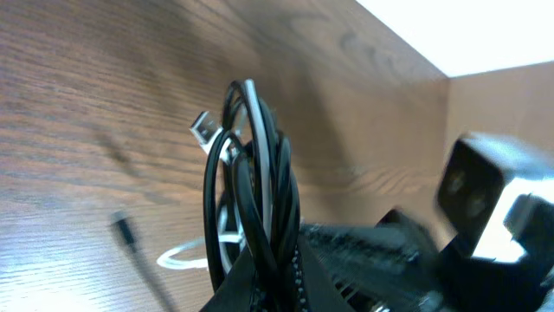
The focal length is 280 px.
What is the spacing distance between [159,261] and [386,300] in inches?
9.45

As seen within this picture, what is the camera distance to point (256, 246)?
8.0 centimetres

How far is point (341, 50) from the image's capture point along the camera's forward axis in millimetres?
475

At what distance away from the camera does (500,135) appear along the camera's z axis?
744 millimetres

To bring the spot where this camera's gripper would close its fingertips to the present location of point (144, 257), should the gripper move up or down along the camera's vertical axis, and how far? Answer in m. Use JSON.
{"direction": "down", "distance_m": 0.066}

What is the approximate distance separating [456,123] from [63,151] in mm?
925

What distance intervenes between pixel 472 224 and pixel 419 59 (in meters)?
0.691

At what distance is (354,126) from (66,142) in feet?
1.394

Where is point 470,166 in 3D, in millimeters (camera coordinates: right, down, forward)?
(84, 5, 123)

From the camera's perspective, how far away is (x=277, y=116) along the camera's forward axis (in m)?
0.383

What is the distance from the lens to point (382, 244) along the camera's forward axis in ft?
0.445

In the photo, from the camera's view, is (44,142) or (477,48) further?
(477,48)

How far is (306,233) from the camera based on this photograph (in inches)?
5.26

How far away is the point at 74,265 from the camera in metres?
0.235

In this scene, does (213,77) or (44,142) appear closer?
(44,142)

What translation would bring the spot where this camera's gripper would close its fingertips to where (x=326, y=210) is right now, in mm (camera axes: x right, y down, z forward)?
(80, 56, 373)

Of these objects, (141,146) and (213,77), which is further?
(213,77)

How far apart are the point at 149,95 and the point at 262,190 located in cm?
22.3

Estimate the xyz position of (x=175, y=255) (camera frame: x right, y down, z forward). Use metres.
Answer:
(-0.109, 0.104, 0.295)

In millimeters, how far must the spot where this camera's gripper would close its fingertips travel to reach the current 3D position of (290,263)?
13

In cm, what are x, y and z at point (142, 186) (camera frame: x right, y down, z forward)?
(-13.1, 2.9, 26.9)

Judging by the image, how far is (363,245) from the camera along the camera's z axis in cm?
13.4

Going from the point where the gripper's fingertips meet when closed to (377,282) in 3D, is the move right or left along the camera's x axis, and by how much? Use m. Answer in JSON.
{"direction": "right", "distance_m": 0.042}

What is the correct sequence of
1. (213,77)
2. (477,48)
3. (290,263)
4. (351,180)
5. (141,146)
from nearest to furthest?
(290,263)
(141,146)
(213,77)
(351,180)
(477,48)

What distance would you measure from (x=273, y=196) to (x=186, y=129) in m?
0.227

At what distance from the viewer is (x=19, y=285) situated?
213 mm

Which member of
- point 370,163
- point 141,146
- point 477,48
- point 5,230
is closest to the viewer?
point 5,230
